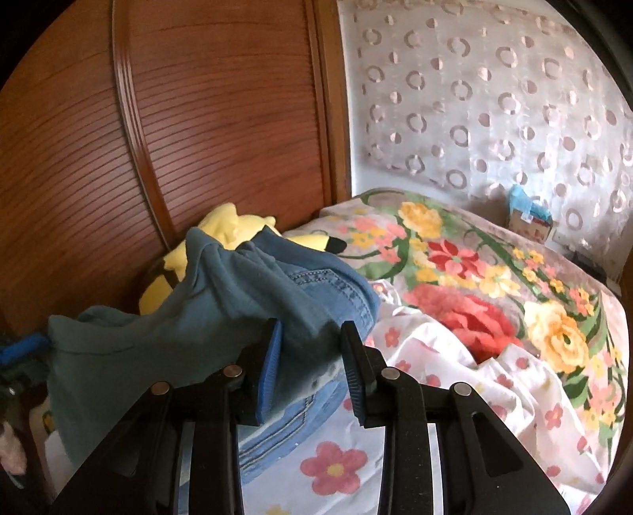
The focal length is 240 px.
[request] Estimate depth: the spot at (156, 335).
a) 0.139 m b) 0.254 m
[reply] a
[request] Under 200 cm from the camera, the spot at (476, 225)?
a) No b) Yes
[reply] b
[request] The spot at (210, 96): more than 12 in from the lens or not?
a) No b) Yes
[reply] b
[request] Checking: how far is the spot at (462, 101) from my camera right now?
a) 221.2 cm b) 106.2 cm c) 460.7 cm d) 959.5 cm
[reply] b
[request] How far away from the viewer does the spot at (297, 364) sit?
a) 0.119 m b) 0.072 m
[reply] a
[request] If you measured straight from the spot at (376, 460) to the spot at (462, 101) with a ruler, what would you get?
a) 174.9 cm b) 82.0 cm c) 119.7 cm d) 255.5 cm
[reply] a
